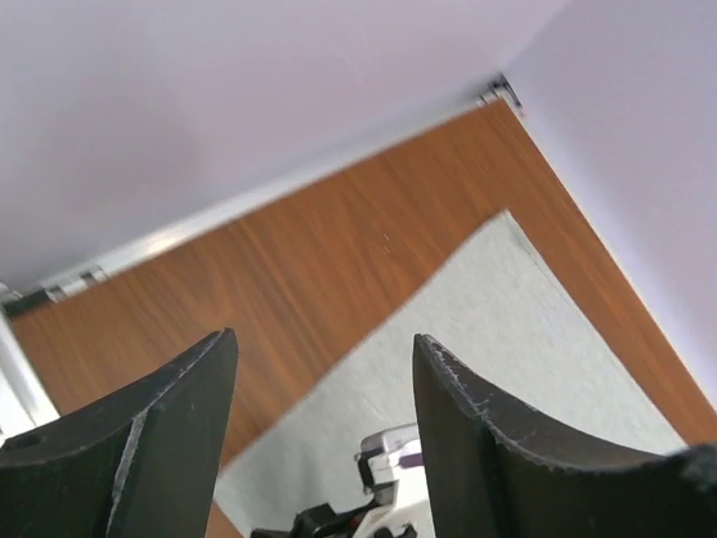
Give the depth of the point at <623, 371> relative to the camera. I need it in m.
0.69 m.
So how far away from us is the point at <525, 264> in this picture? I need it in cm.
68 cm.
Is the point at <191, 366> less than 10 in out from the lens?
Yes.
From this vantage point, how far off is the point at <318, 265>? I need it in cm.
56 cm.
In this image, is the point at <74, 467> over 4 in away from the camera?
No.
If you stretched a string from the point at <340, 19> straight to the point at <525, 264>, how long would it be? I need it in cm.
43 cm.
